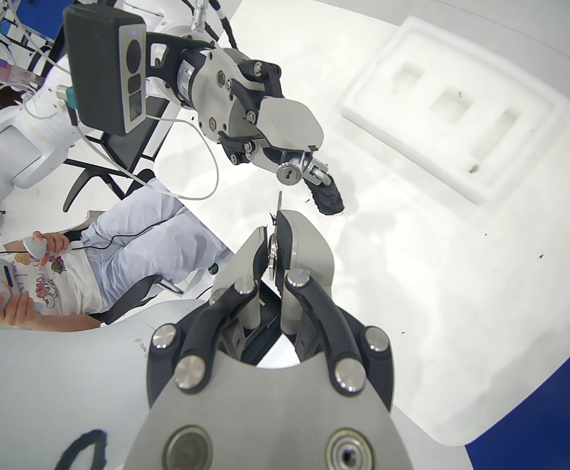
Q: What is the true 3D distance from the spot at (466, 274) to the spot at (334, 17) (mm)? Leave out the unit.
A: 590
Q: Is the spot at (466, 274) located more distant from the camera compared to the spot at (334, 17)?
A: Nope.
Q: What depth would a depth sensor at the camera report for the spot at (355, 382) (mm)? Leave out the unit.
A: 54
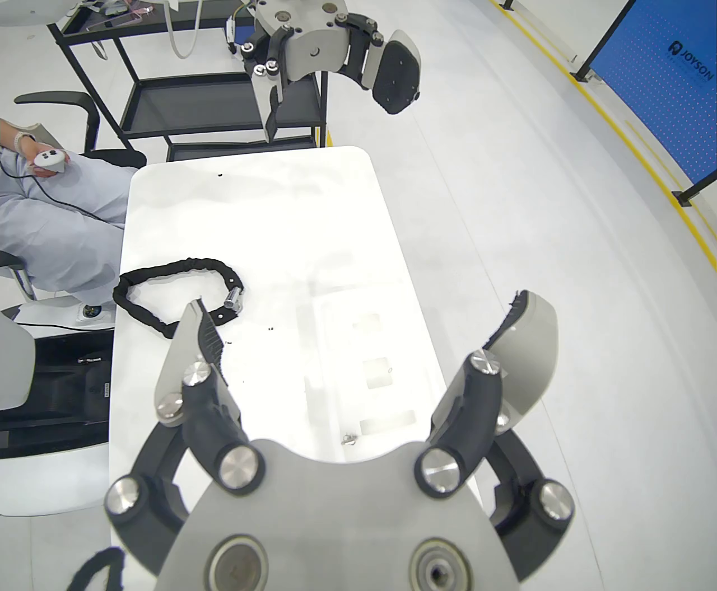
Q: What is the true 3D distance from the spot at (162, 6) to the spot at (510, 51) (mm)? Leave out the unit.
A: 2892
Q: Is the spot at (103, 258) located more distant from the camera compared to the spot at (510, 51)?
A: Nope.
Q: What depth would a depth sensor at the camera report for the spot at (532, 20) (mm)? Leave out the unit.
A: 2558
